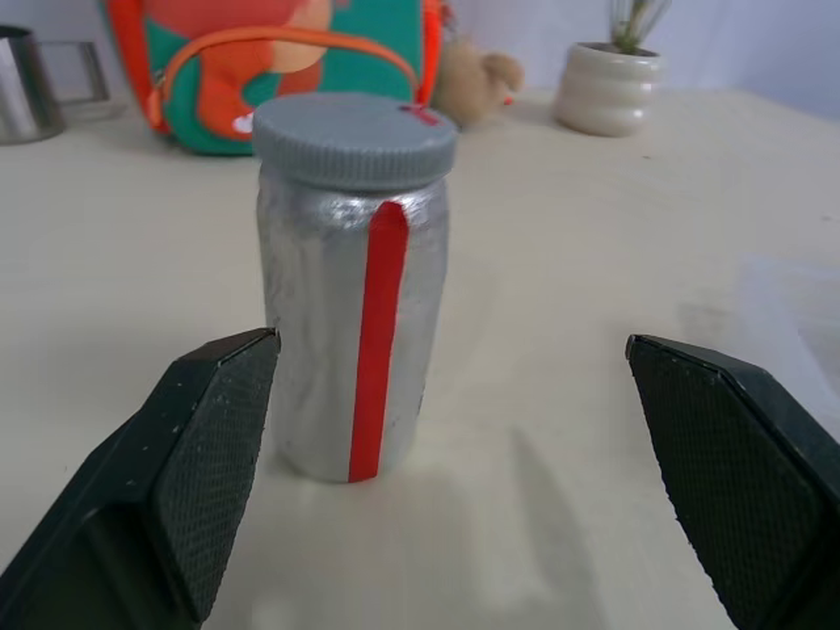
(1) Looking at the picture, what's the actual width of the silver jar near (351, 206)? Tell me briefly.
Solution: The real width of the silver jar near (351, 206) is roughly 1.8 inches.
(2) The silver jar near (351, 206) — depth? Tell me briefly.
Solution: From the lens, the silver jar near (351, 206) is about 4.6 inches away.
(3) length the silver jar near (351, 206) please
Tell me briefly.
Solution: The object referred to as the silver jar near (351, 206) is roughly 4.6 inches long.
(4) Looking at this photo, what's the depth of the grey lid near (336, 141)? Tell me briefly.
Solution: Along the camera's viewing axis, the grey lid near (336, 141) is 4.4 inches out.
